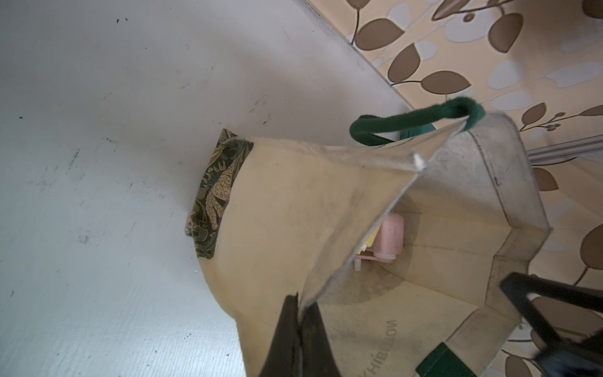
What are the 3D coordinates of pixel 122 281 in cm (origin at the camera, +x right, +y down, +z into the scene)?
(-17.9, 8.8, 21.0)

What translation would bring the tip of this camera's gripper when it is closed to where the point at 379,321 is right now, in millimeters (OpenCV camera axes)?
(100, 109, 173)

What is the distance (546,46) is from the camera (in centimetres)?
41.7

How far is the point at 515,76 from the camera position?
1.580 ft

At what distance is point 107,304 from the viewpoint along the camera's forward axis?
0.664ft

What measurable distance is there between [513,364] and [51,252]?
975mm

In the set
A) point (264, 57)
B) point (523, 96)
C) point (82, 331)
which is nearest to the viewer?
point (82, 331)

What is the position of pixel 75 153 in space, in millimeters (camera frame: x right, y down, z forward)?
(-219, -31, 204)

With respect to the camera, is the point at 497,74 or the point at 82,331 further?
the point at 497,74

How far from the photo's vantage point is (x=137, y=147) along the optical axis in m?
0.23

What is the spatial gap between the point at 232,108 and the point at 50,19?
183 mm

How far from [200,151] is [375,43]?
46.0 cm

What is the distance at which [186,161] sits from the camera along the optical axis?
0.26 metres

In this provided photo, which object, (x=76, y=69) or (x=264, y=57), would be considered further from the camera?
(x=264, y=57)

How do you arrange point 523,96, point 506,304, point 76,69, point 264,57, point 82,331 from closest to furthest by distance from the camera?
point 82,331, point 76,69, point 506,304, point 264,57, point 523,96

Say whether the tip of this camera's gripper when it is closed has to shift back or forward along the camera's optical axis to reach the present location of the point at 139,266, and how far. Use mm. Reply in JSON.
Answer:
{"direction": "forward", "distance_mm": 124}

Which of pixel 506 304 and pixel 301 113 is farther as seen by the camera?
pixel 301 113

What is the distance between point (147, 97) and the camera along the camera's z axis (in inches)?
9.58

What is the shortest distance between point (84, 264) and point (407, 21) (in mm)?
621

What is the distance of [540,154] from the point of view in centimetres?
65.7

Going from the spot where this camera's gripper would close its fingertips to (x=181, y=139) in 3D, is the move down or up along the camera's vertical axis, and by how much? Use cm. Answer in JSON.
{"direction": "up", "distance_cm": 10.6}

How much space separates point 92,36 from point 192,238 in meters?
0.23

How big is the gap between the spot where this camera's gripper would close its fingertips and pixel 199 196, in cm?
19.8

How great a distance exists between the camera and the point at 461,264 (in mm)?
290

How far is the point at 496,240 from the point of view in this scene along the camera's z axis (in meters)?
0.27

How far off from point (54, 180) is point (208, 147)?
140 mm

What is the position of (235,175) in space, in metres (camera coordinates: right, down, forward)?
(-0.070, -0.013, 0.226)
